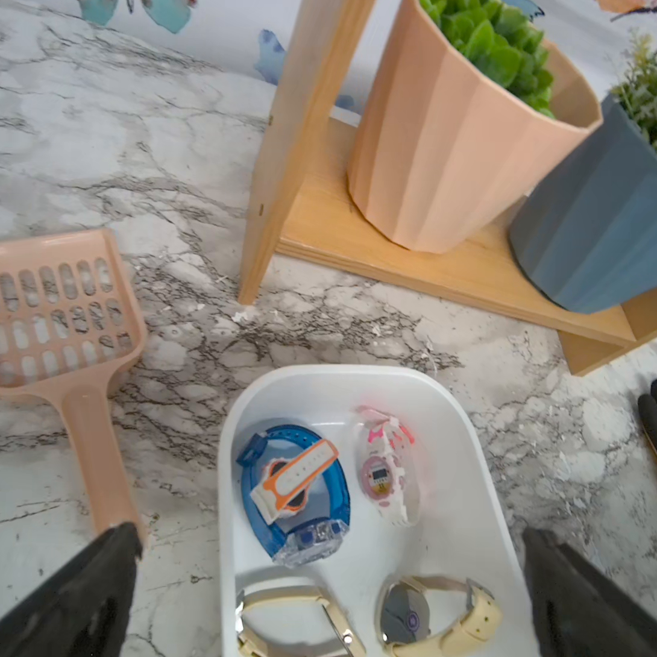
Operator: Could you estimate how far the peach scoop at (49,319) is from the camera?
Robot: 0.258m.
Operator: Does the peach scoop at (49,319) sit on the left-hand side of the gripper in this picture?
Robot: Yes.
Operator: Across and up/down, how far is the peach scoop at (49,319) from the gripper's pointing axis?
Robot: Left by 0.177m, down by 0.029m.
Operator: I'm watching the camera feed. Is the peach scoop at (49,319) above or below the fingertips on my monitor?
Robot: Above.
